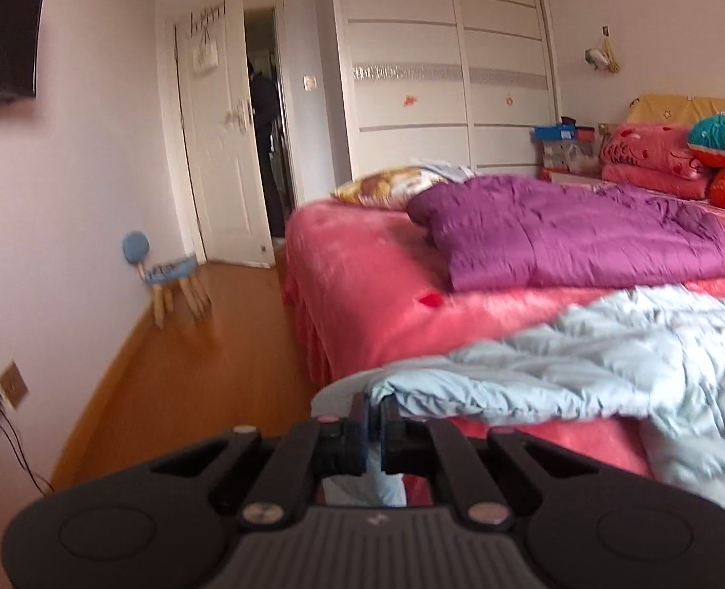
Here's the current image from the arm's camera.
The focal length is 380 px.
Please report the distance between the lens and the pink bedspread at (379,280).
~0.49 m
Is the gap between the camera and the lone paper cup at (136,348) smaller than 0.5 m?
no lone paper cup visible
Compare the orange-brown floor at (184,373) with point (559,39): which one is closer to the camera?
the orange-brown floor at (184,373)
